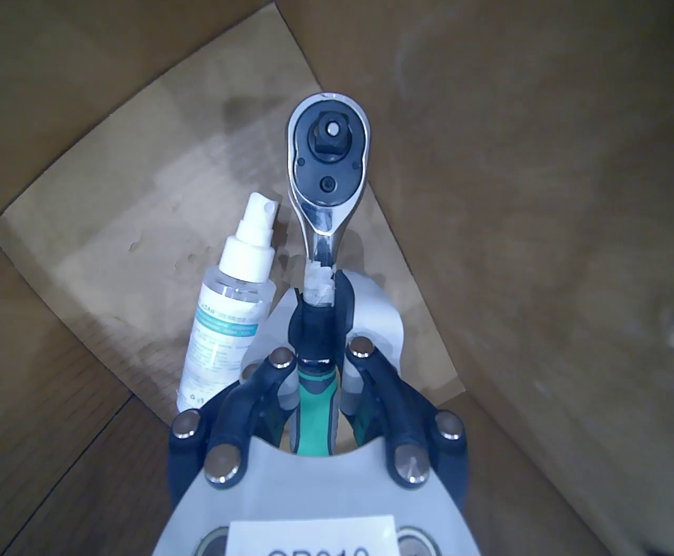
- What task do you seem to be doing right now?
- Gripping a hand tool
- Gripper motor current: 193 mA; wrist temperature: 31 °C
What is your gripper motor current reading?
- 193 mA
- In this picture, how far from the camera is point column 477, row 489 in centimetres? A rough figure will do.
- 15 cm.
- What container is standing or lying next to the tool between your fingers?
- Bottle
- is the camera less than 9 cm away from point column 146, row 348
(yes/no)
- No.
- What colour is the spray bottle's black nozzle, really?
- White
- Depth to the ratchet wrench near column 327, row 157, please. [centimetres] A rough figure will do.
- 9 cm.
